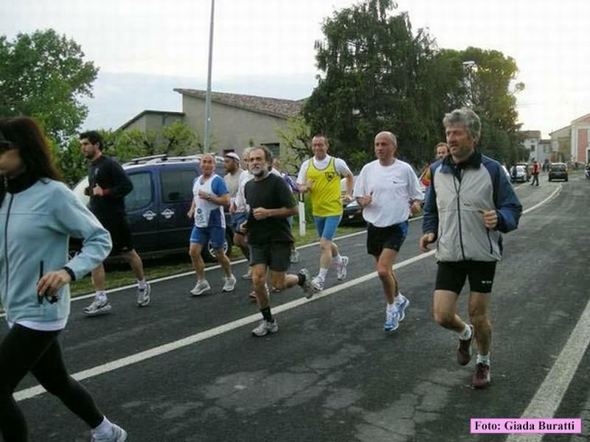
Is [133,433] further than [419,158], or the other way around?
[419,158]

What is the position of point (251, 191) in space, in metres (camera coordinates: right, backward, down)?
(-0.43, -6.31, -0.29)

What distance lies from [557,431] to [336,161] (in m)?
5.04

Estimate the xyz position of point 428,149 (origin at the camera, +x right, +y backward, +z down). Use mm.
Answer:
(8087, -38094, -4344)

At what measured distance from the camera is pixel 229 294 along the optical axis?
27.7 ft

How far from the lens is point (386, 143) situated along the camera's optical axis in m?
6.45

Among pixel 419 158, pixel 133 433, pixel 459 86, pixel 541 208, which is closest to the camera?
pixel 133 433

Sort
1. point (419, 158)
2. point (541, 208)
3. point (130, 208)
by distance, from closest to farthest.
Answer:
point (130, 208)
point (541, 208)
point (419, 158)

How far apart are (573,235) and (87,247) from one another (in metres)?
13.5

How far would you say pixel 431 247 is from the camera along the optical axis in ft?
43.1

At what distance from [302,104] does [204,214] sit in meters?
31.6

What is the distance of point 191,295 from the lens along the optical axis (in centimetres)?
841

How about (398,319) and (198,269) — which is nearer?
(398,319)

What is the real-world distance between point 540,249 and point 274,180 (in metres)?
7.50

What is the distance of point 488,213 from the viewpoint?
14.0 ft

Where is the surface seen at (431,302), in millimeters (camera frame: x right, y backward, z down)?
(1632, -7562, 977)

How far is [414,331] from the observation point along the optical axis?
629 cm

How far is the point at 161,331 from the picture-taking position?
655cm

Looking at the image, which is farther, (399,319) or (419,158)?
(419,158)

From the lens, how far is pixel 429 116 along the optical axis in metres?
38.2

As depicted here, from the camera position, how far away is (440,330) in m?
6.29

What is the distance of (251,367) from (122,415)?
128 cm

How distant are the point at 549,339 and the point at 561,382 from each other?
49.0 inches
